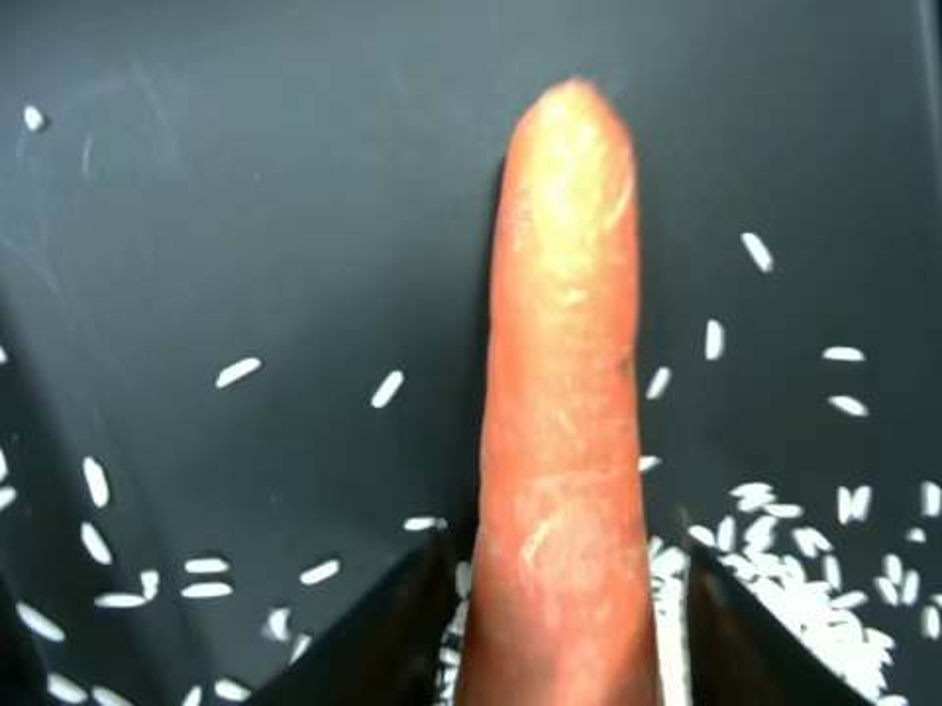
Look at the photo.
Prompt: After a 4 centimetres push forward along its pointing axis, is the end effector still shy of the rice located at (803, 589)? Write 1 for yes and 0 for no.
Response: 0

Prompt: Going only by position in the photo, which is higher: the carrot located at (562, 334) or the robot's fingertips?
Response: The carrot located at (562, 334) is higher in the photo.

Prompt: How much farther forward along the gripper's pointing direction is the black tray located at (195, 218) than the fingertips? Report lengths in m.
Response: That'd be 0.022 metres.

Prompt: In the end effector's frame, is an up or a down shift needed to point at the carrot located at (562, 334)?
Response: In gripper coordinates, pointing straight at the carrot located at (562, 334) requires the gripper to move up.

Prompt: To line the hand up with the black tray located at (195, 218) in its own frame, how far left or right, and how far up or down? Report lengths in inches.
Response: Move the gripper 2.1 inches left and 1.9 inches up.

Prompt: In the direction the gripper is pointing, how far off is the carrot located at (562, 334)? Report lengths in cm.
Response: Estimated 0.8 centimetres.

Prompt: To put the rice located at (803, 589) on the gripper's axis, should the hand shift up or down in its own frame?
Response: In the gripper's frame, pointing straight at the rice located at (803, 589) requires the gripper to move down.

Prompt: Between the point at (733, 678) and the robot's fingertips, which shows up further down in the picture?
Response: The point at (733, 678) is further down in the picture.

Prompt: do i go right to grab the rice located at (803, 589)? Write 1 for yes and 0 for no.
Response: 1

